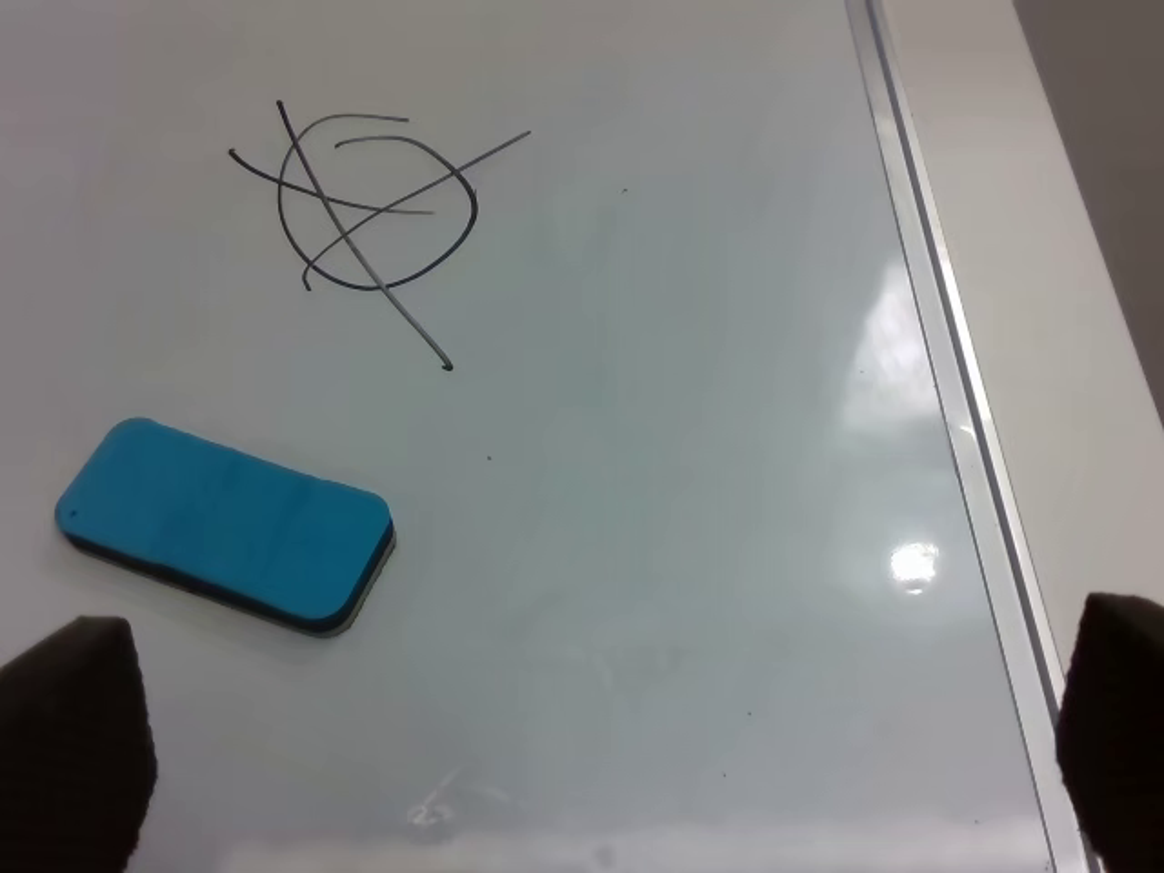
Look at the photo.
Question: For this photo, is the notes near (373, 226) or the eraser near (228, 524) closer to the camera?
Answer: The eraser

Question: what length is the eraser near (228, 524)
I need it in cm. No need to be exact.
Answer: 11 cm

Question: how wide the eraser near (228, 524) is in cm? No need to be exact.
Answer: 5 cm

